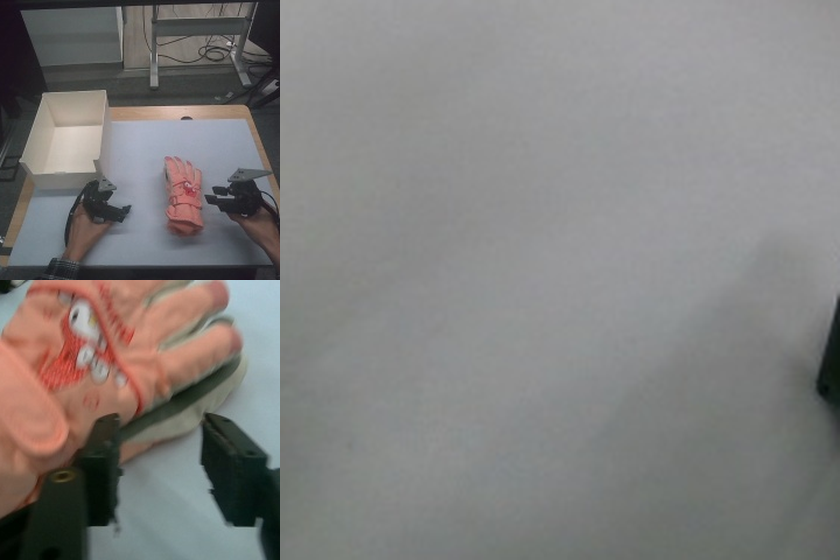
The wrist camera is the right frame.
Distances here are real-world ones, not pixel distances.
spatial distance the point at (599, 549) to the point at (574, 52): 8.9 centimetres
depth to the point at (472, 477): 9.5 centimetres
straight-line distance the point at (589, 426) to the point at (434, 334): 2.8 centimetres
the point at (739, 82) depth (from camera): 13.1 centimetres
